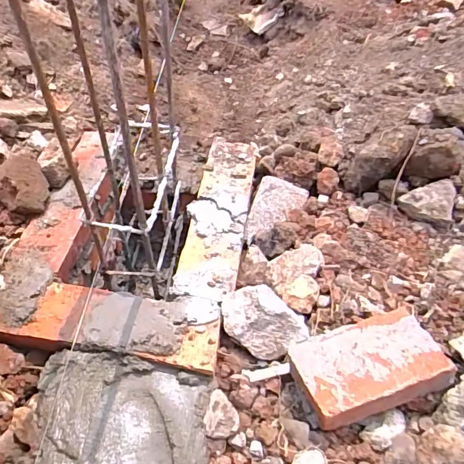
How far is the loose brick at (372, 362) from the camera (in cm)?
42.5
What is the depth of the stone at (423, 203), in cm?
58.3
